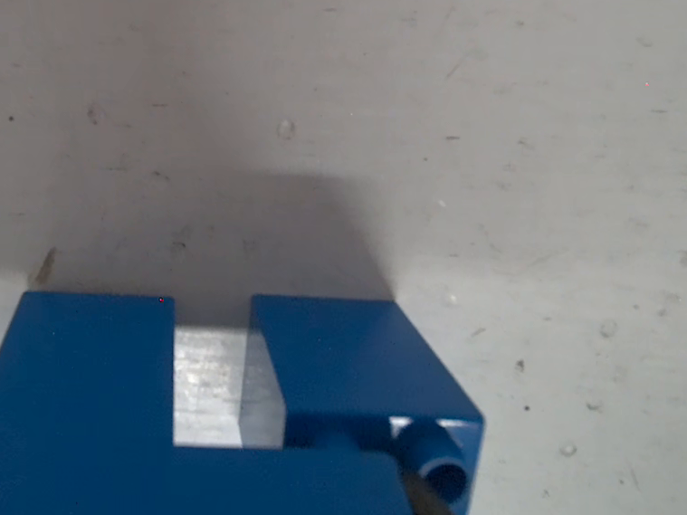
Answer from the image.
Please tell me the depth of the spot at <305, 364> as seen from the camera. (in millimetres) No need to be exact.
108 mm
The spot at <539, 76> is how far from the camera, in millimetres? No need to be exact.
127 mm
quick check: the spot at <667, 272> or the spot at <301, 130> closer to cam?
the spot at <301, 130>
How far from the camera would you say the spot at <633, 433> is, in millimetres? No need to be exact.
165 mm
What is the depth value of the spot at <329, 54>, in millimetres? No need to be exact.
115 mm
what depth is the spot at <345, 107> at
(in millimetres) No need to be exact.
119 mm
